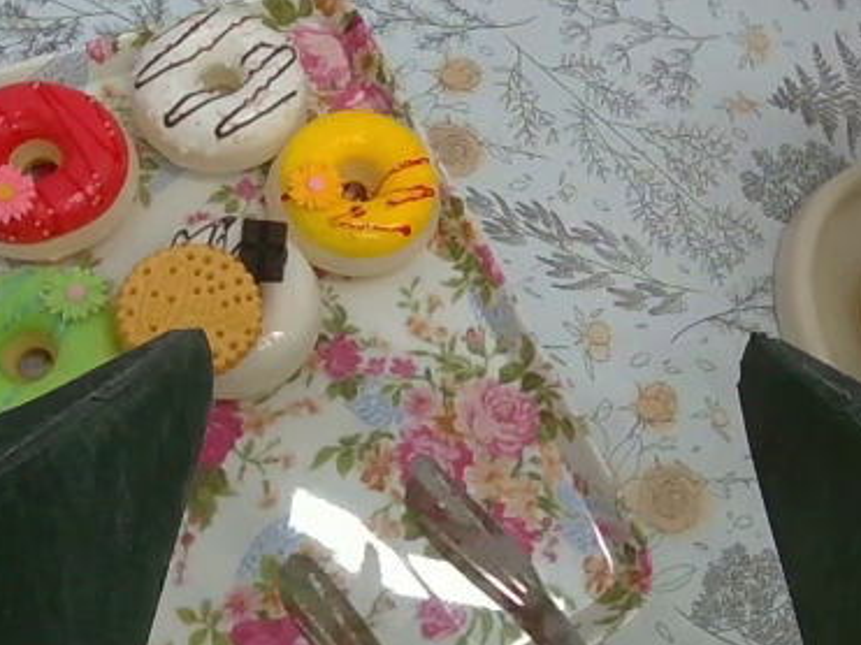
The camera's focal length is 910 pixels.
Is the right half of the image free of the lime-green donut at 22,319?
yes
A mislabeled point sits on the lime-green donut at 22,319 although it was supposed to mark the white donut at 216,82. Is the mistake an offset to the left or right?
left
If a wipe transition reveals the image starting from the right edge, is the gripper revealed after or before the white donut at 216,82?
before
